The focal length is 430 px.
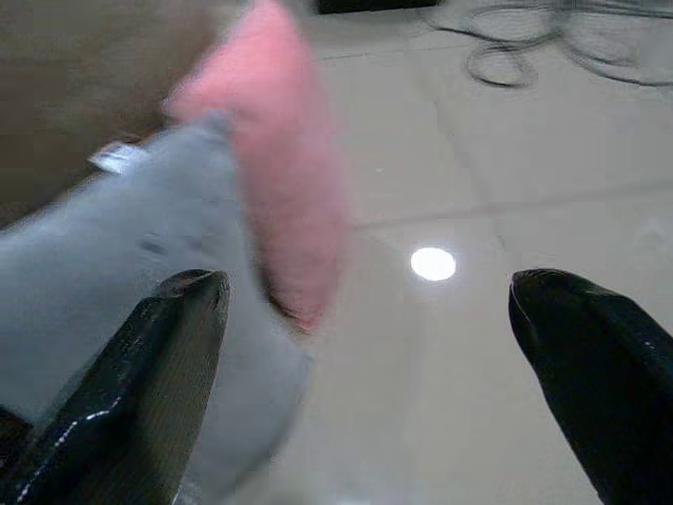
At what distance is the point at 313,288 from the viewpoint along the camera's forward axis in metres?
0.566

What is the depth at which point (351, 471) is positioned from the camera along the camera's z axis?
0.514 meters

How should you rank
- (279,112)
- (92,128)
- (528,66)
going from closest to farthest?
(92,128) < (279,112) < (528,66)

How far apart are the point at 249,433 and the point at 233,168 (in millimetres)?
261

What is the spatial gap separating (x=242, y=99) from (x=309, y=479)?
0.432 meters

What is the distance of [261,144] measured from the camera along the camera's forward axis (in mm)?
408

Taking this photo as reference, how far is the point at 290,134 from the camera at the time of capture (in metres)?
0.445

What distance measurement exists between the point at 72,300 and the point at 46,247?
3.5cm

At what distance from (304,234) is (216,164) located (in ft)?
0.568

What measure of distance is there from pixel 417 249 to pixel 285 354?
1.028 ft

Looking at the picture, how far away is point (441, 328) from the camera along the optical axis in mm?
626

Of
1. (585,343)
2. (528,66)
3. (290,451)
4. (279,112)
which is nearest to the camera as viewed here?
(585,343)

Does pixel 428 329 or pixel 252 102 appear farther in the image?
pixel 428 329

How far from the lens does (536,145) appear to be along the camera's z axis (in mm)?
866

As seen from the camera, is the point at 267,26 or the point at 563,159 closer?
the point at 267,26

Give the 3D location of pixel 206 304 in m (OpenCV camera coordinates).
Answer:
(-0.027, 0.012, 0.088)

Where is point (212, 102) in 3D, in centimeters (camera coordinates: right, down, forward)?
(-10.6, -12.7, 36.9)

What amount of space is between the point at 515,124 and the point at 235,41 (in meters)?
0.678

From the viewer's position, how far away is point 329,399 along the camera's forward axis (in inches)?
22.24

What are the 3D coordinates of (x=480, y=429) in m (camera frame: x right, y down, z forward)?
(0.184, 0.230, 0.541)

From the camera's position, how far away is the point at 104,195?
0.281m

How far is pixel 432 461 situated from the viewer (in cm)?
52.1

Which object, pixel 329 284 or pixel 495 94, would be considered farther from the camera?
pixel 495 94
